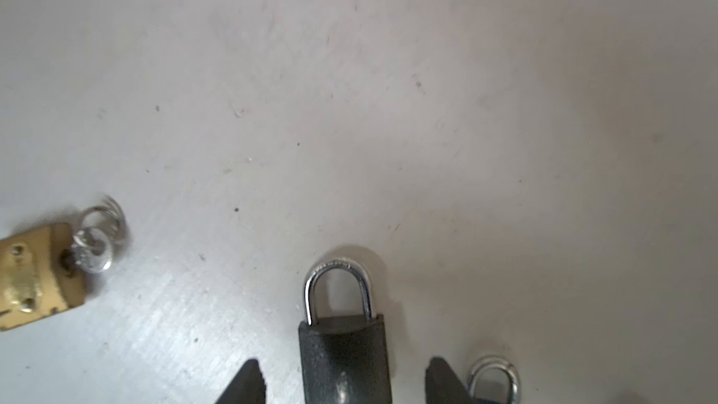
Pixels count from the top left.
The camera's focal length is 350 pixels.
**Once the picture is given a quarter turn to the left, is the small brass padlock at pixel <36, 266> positioned higher or lower than the dark padlock at pixel <342, 344>?**
Lower.

**Scanning the image left to right, which of the small brass padlock at pixel <36, 266> or the dark padlock at pixel <342, 344> would the arm reach last?**
The dark padlock.

